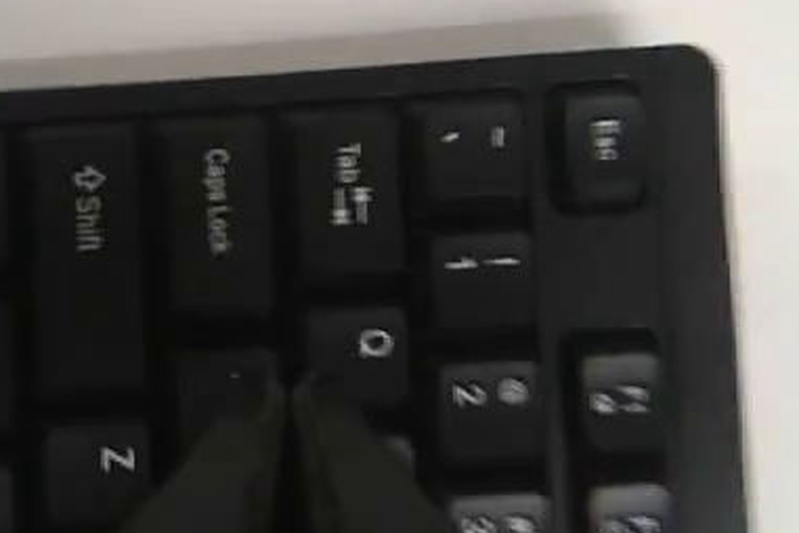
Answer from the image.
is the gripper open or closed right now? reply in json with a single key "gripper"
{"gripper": "closed"}
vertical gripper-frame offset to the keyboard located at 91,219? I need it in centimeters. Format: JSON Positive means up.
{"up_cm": 2.1}
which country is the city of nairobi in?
kenya
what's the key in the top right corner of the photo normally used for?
cancelling or exiting something
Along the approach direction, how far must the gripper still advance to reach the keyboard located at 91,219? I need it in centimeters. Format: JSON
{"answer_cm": 4.0}
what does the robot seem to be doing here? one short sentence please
it seems to be pressing or reaching for a key on a black keyboard.
